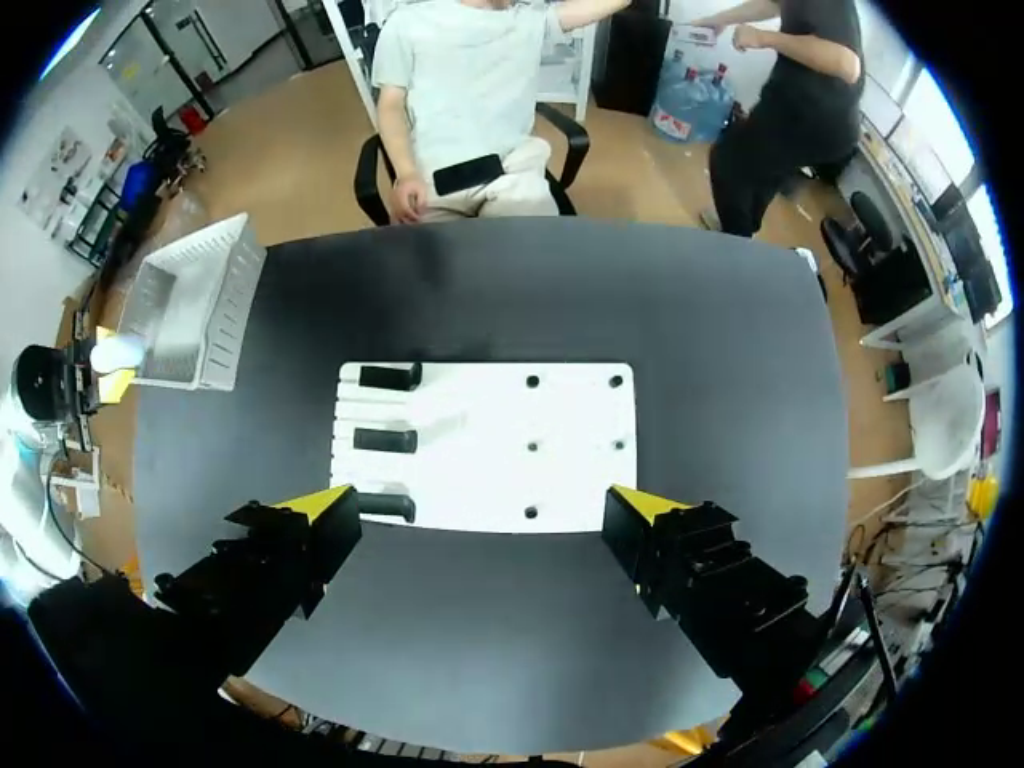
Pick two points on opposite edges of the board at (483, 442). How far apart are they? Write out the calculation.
Physical size ≈ 15.9 cm
Edge pixels: (482, 531), (484, 363)
Size in the image = √((484 - 482)² + (531 - 363)²) = 168 px
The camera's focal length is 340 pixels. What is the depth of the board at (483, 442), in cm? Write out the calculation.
Distance from the camera = focal length · physical size / size in the image = 340 · 15.9 / 168 = 32.2 cm
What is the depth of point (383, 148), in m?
0.725
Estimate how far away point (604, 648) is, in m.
0.248
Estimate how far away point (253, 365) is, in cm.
35.4
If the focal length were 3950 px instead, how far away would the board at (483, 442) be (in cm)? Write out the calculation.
Distance from the camera = focal length · physical size / size in the image = 3950 · 15.9 / 168 = 373.8 cm
